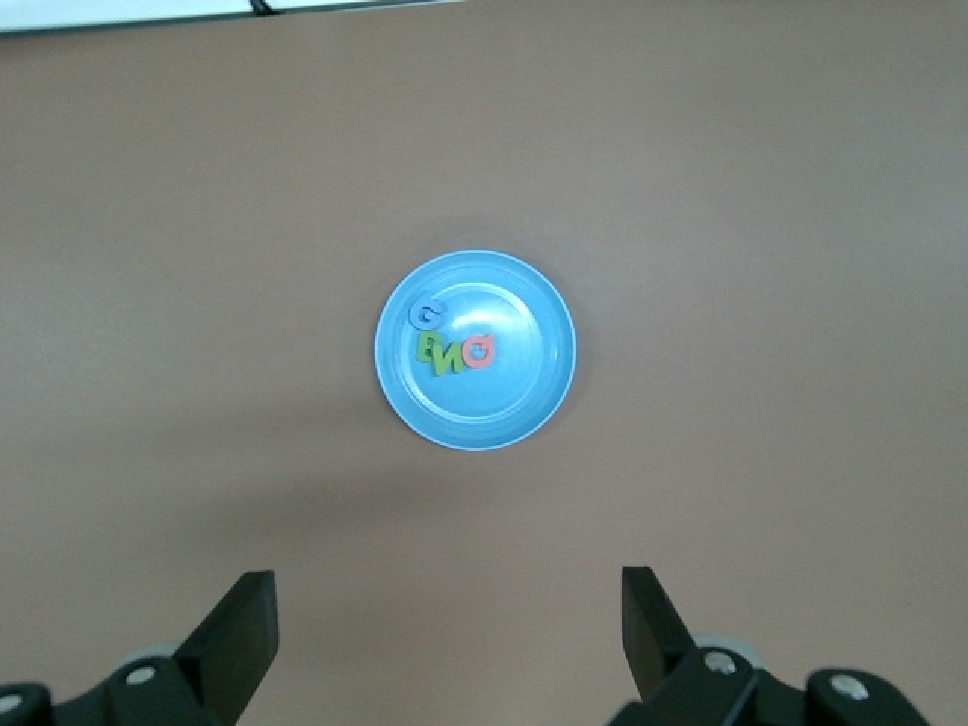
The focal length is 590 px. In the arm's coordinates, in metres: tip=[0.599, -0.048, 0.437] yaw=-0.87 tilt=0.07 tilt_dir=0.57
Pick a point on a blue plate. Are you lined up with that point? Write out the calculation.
Blue plate: at (475, 331)
Going straight down, the gripper lands at: (469, 402)
Error right in the image ≈ 0.007 m
Error up in the image ≈ 0.072 m
Image right, in the arm's axes = (cos(yaw), sin(yaw)) = (cos(-0.87), sin(-0.87)) = (0.645, -0.764)
Image up, in the arm's axes = (-sin(yaw), cos(yaw)) = (0.764, 0.645)
Move = error right × image right + error up × image up = 0.007 × (0.645, -0.764) + 0.072 × (0.764, 0.645) = (0.060, 0.041) m
New position = tip + move = (0.599, -0.048) + (0.060, 0.041) = (0.659, -0.007) m
Distance to move = √(0.060² + 0.041²) = 0.073 m
Lined up (within 0.02 m)? 0.073 ≥ 0.02, so no
